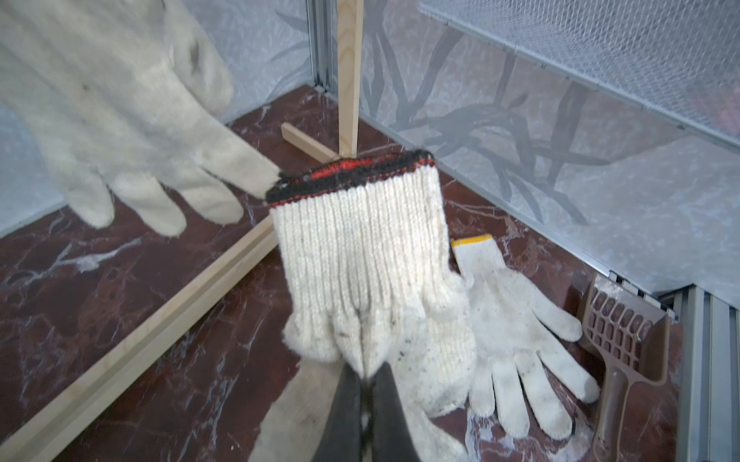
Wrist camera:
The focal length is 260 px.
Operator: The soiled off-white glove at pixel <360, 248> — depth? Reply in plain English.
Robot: The estimated depth of the soiled off-white glove at pixel <360, 248> from the camera is 9 cm.
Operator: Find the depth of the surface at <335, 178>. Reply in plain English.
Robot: The estimated depth of the surface at <335, 178> from the camera is 9 cm.
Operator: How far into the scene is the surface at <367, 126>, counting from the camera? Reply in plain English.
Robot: Along the camera's viewing axis, the surface at <367, 126> is 49 cm out.
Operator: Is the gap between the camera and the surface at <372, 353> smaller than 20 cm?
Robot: Yes.
